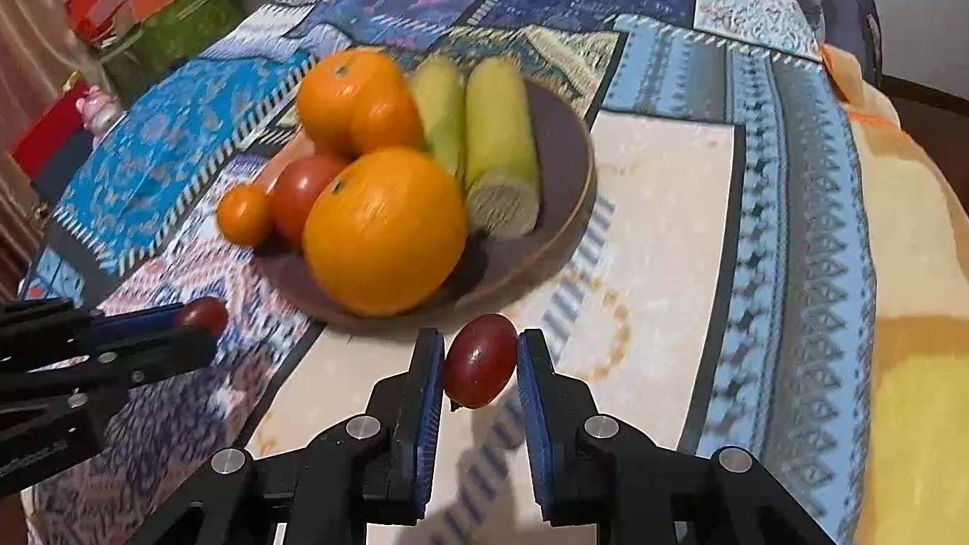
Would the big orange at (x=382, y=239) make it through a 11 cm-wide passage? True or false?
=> true
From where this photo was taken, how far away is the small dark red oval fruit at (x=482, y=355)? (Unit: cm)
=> approximately 11.2 cm
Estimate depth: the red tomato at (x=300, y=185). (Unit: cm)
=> approximately 19.6 cm
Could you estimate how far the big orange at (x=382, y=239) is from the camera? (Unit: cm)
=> approximately 14.6 cm
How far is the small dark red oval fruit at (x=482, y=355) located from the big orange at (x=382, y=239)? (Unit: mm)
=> approximately 56 mm
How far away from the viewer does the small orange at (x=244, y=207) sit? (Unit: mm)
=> approximately 196 mm
